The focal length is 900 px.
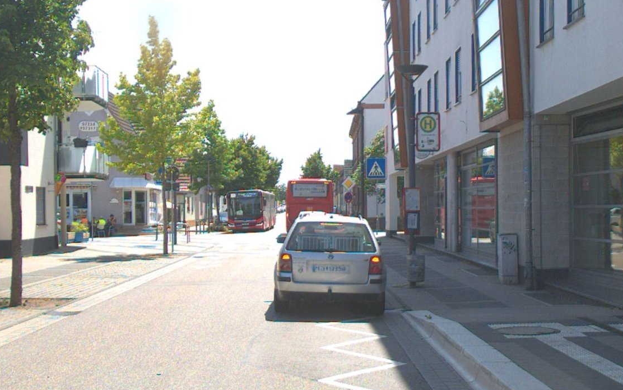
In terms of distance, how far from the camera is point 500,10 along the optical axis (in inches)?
685

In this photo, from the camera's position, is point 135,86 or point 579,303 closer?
point 579,303

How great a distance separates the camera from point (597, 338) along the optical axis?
9537 mm

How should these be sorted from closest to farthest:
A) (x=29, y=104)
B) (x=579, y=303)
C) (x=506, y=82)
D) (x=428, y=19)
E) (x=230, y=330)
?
(x=230, y=330) → (x=579, y=303) → (x=29, y=104) → (x=506, y=82) → (x=428, y=19)

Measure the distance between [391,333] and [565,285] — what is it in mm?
6103

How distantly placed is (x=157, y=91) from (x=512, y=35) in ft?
63.0

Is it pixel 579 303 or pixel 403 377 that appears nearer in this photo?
pixel 403 377

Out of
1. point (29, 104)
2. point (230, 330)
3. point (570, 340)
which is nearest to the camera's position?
point (570, 340)

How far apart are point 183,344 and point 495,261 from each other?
45.3ft

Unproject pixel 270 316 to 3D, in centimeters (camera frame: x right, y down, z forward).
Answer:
(-60, 169, 1325)

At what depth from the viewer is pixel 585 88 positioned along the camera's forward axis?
555 inches

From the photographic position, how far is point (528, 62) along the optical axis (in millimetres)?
17174

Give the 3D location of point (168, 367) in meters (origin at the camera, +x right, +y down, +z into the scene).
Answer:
(-1.41, 1.63, 8.94)

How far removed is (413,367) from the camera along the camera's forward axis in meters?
8.91

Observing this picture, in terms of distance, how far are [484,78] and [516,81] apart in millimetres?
2685

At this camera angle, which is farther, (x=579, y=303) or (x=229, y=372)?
(x=579, y=303)

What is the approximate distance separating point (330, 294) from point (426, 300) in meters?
3.05

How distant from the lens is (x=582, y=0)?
14.9 m

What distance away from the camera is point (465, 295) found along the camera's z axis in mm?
16028

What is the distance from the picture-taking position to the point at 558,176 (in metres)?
17.1

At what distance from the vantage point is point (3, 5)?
51.1ft

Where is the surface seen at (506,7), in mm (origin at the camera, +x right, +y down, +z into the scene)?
(3742, -3426, 17342)

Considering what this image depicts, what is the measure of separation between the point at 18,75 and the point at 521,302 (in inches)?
356
